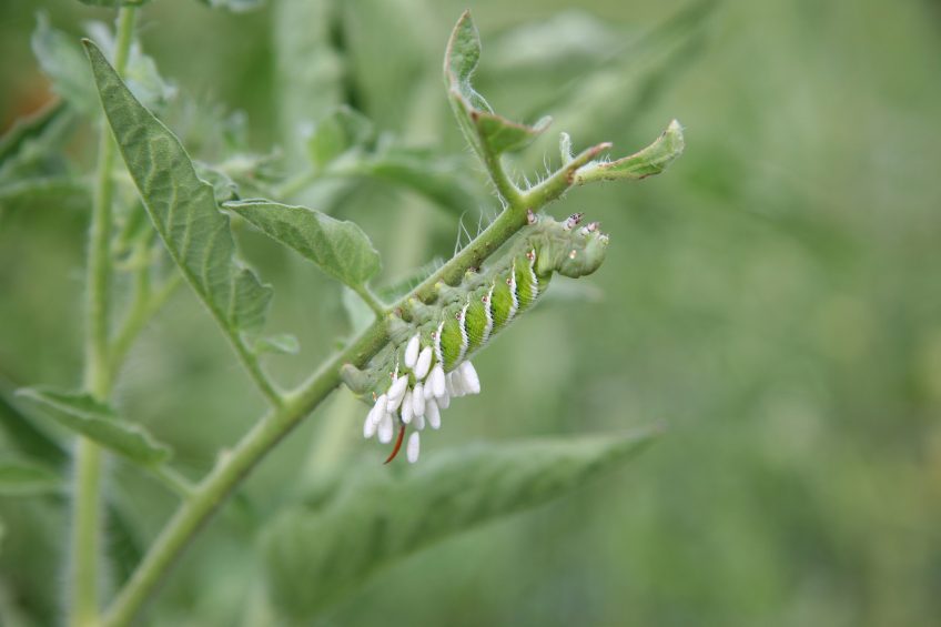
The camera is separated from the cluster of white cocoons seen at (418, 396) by 0.201 m.
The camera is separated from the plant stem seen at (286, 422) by 0.201 m.
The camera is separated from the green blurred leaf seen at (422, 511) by 0.250 m.
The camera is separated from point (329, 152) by 0.228 m.
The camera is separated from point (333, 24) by 0.299 m.
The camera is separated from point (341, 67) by 0.299 m.
